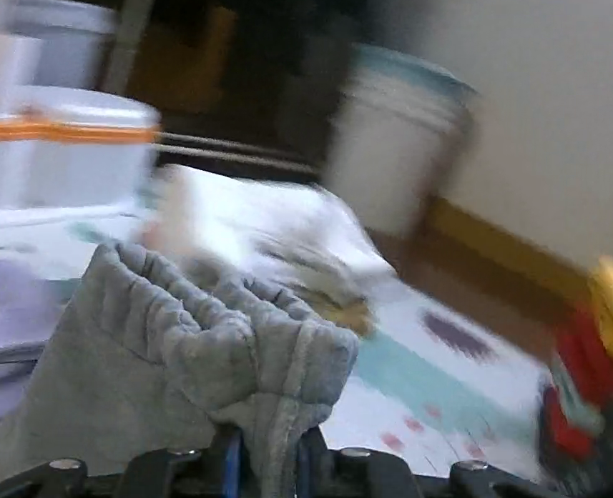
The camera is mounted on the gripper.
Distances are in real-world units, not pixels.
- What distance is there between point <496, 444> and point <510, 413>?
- 4.3 in
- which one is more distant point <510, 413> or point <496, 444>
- point <510, 413>
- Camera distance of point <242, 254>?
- 19.4 in
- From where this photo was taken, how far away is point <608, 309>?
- 24.0 in
